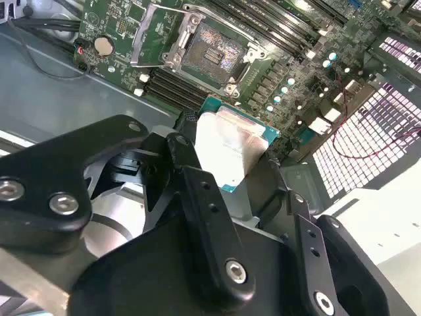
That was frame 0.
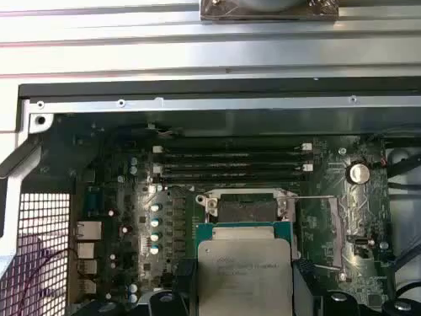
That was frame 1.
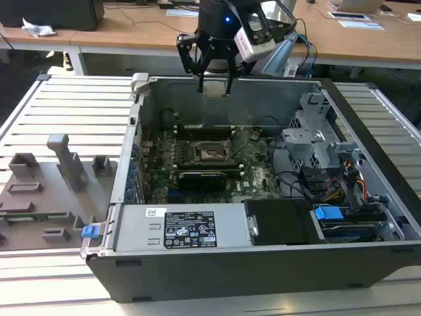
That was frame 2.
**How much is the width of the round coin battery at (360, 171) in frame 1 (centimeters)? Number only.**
2.4

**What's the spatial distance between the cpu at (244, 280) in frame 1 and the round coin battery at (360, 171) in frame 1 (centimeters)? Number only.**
22.5

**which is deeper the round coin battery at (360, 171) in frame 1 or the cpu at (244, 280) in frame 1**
round coin battery

